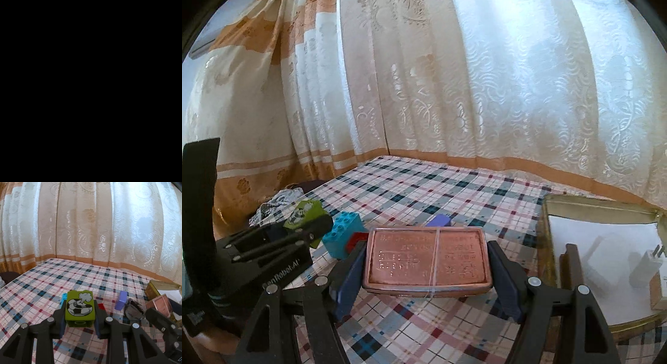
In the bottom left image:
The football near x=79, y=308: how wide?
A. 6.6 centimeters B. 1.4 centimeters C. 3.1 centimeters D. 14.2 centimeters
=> C
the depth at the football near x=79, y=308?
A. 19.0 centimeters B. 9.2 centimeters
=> B
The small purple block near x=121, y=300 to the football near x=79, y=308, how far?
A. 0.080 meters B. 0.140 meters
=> B
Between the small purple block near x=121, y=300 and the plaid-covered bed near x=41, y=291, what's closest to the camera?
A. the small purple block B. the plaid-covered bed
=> A
